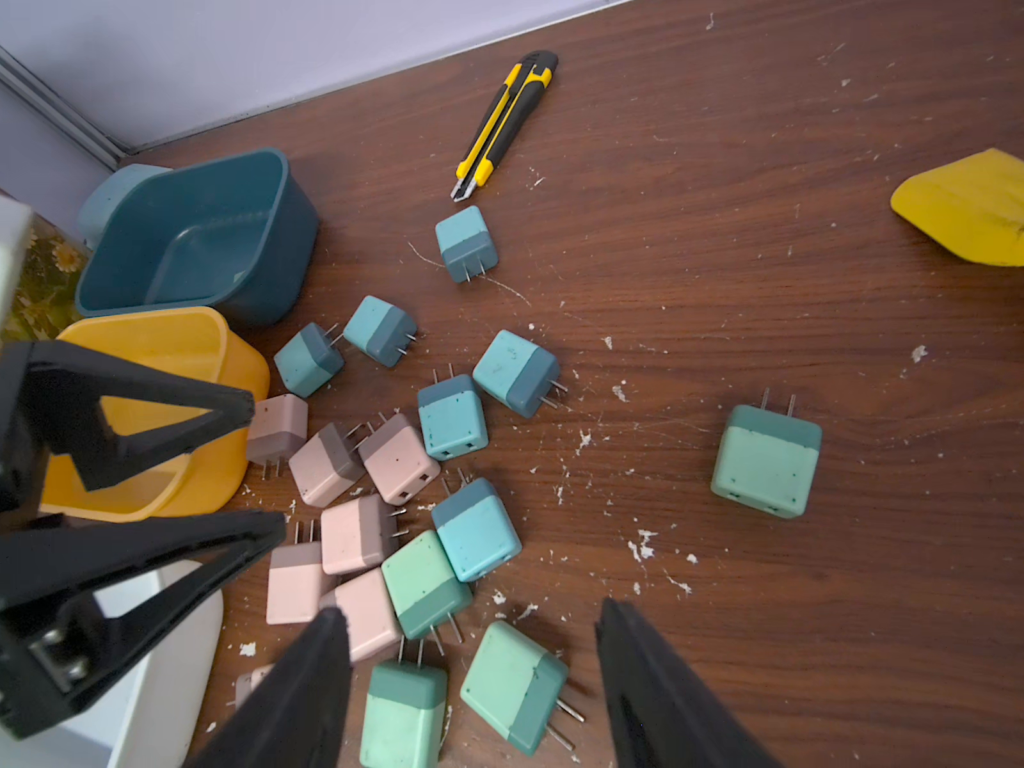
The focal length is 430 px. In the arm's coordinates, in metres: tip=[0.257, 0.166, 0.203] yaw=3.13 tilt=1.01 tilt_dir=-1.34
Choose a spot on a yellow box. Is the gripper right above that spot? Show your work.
Yellow box: pixel (224, 458)
Where the gripper would land: (574, 637)
Gap right in the image ≈ -0.255 m
Gap up in the image ≈ 0.115 m
Image right, in the arm's axes = (cos(yaw), sin(yaw)) = (cos(3.13), sin(3.13)) = (-1.000, 0.012)
Image up, in the arm's axes = (-sin(yaw), cos(yaw)) = (-0.012, -1.000)
Move = gap right × image right + gap up × image up = -0.255 × (-1.000, 0.012) + 0.115 × (-0.012, -1.000) = (0.254, -0.118) m
New position = tip + move = (0.257, 0.166) + (0.254, -0.118) = (0.511, 0.048) m
Distance to move = √(0.254² + (-0.118)²) = 0.280 m
Lined up (within 0.02 m)? 0.280 ≥ 0.02, so no
